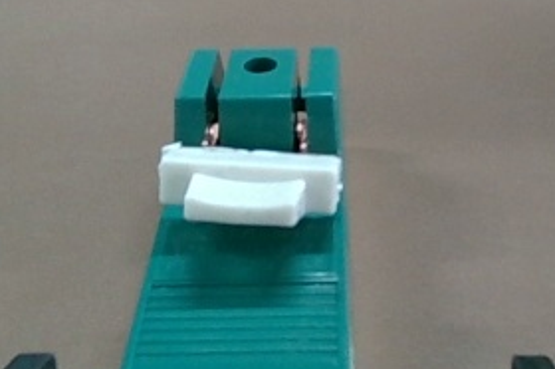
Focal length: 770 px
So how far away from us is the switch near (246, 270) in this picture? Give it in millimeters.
162
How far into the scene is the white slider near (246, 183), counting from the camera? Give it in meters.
0.159
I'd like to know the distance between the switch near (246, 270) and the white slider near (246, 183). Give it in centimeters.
1.9
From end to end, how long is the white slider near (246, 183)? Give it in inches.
1.5
